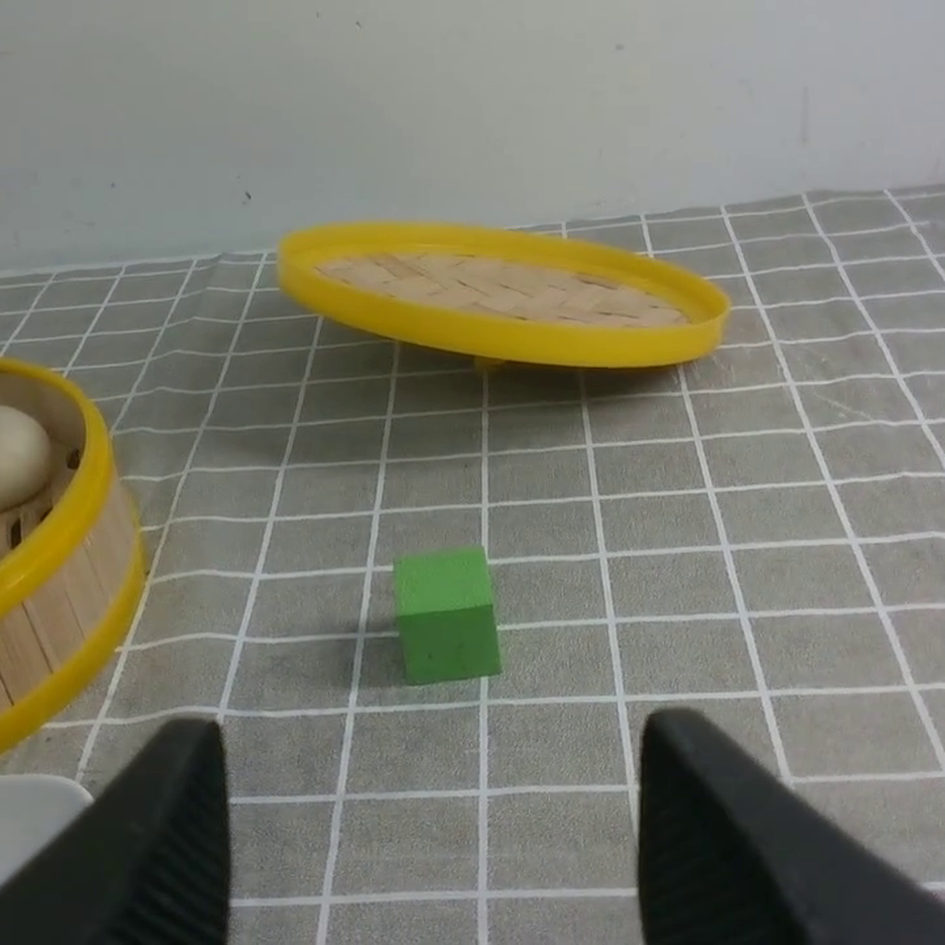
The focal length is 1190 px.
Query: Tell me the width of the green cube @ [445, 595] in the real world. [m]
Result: 0.03 m
